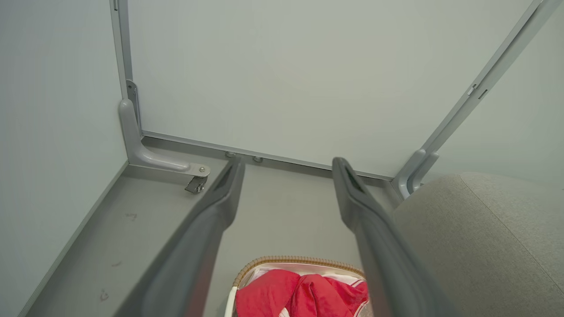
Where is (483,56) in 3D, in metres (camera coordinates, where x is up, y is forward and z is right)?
(0.295, 0.586, 0.583)

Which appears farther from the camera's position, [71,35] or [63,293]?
[63,293]

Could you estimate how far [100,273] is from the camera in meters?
0.433

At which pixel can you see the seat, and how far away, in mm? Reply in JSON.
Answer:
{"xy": [490, 238], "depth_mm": 403}

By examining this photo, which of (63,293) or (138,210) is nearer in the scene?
(63,293)

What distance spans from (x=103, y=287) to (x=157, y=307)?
0.543m

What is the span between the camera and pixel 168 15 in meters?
0.471

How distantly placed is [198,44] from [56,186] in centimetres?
40.7

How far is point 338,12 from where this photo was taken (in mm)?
495

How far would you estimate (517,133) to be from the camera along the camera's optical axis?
0.770 metres

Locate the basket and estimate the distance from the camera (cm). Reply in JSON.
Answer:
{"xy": [290, 260], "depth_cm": 42.1}

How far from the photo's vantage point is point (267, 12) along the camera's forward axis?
48.4cm

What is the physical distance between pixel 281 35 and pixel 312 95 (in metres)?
0.186

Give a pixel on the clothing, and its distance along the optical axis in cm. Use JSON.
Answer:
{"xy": [300, 295], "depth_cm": 37.4}

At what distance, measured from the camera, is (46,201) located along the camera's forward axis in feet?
1.023

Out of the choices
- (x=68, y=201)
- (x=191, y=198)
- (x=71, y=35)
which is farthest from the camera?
(x=191, y=198)

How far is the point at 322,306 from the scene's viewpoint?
14.51 inches

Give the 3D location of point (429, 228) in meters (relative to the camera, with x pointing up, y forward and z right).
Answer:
(-0.168, 0.513, 0.355)

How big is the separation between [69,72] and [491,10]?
0.917 metres

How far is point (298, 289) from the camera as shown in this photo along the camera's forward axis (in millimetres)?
380
